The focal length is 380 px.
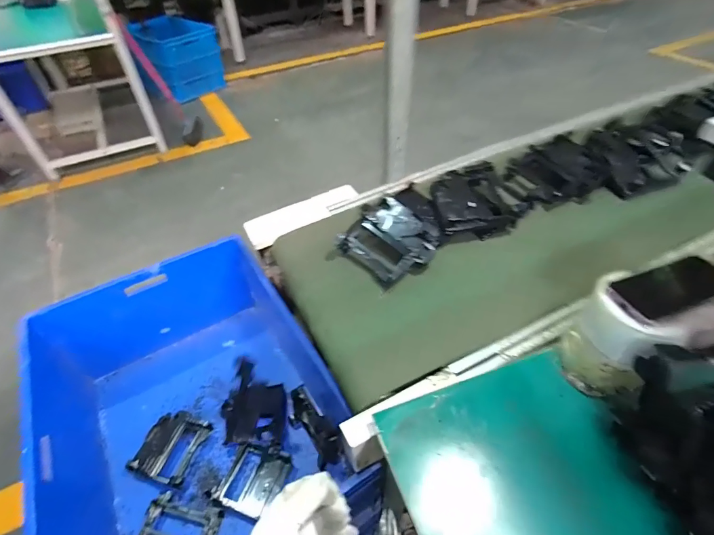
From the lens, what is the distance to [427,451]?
1.948ft

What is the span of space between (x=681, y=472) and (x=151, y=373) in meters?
1.28

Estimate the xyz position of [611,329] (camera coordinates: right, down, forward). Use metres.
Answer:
(0.346, 0.084, 0.525)

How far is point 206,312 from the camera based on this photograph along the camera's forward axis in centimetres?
129.8

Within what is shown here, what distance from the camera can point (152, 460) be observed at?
3.272 feet

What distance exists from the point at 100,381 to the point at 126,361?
8.4 cm

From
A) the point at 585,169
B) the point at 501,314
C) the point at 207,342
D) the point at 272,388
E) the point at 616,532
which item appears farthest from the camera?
the point at 207,342

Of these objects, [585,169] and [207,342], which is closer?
[585,169]

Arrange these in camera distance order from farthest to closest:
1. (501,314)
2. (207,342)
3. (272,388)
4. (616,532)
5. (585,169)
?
1. (207,342)
2. (272,388)
3. (585,169)
4. (501,314)
5. (616,532)

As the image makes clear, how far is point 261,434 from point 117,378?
0.51 meters

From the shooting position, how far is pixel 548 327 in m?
0.71

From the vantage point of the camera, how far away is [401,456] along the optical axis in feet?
1.93

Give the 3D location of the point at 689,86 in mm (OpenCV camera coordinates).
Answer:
(980, -533, 1167)

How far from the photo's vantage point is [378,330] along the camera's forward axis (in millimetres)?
748

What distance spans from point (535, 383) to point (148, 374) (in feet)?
3.65

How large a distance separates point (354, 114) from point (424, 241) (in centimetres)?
191.3

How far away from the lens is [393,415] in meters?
0.59

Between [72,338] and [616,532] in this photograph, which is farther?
[72,338]

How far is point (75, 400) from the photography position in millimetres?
1071

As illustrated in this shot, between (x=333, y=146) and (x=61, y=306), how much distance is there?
1616 mm

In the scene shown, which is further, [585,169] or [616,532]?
[585,169]

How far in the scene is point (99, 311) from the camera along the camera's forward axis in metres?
1.05

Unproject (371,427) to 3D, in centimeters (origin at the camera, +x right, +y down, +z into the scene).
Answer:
(2.3, 25.7, 60.8)
